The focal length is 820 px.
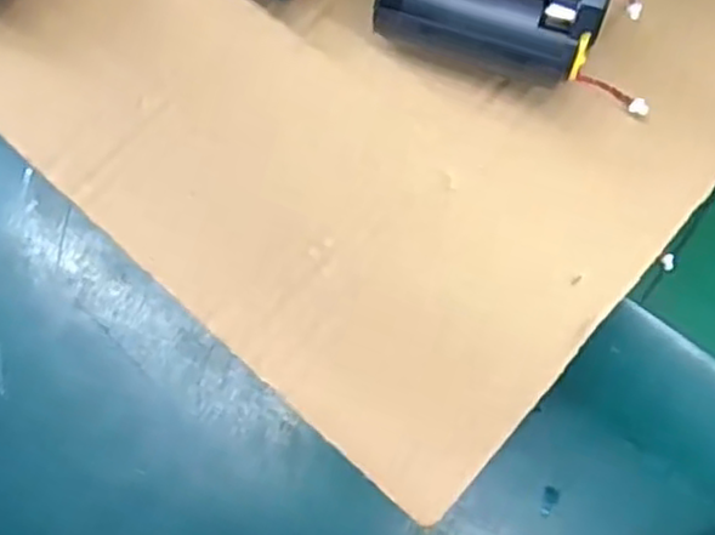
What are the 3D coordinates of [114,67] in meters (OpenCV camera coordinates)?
(-0.084, -0.069, 0.279)

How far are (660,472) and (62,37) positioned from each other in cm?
26.6

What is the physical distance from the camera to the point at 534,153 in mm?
283

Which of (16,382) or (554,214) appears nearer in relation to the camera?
(554,214)

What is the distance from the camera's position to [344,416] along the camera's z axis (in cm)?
25.4

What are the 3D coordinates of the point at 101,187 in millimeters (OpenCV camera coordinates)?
(-85, -27, 267)

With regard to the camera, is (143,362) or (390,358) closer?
(390,358)

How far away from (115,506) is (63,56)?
0.165 m

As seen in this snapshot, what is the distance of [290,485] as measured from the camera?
30.2cm

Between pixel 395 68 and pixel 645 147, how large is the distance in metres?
0.090

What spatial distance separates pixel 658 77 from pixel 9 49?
0.225m

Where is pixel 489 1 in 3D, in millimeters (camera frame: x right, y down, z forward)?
(45, -92, 285)

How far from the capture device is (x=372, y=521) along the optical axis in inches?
11.81

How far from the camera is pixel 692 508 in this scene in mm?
304

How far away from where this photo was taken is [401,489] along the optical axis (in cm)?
25.0

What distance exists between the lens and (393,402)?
0.258 meters

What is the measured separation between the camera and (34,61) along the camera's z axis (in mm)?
275

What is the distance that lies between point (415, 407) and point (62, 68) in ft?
0.541

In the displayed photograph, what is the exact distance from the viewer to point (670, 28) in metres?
0.297

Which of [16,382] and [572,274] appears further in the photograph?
[16,382]

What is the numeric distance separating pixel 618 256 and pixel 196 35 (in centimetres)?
16.3
